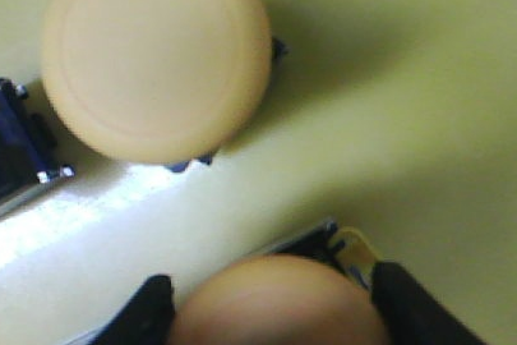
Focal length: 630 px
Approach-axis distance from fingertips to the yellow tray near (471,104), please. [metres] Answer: Close to 0.071 m.
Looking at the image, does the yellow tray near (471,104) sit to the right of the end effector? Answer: Yes
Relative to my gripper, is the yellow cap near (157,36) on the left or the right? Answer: Hmm, left.
